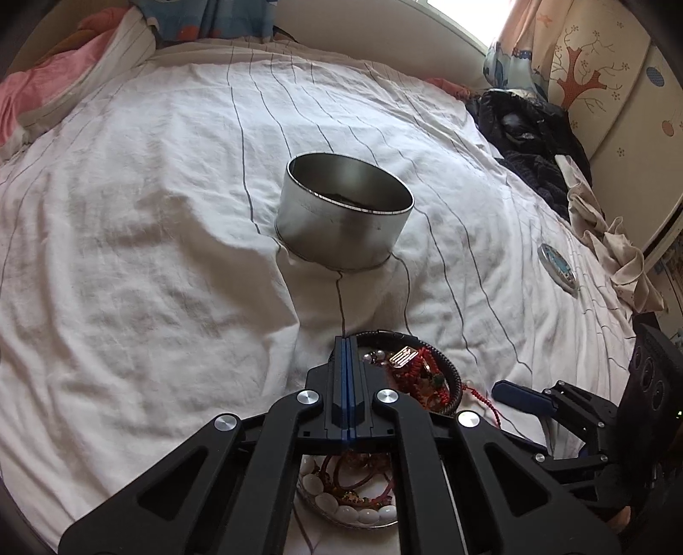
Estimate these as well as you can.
camera to the point at x=313, y=422 distance pls
No need to be exact. Tell me briefly.
Somewhere near 0.07 metres.
distance camera the point at x=185, y=181
No need to be exact. Tell me briefly.
0.16 metres or so.
From where this photo was taken, how far away is the point at x=453, y=420? No need to be exact. Tell me briefly.
It's 0.06 metres away.
